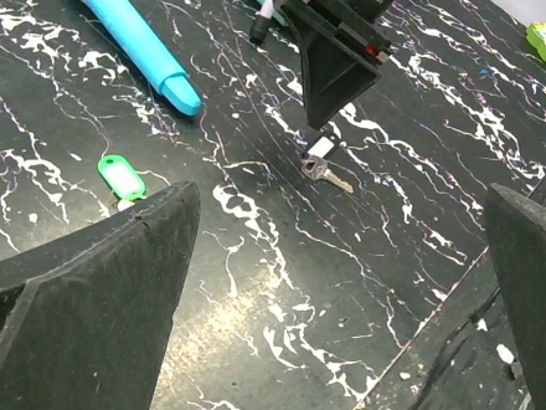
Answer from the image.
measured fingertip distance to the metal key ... 31.5 cm
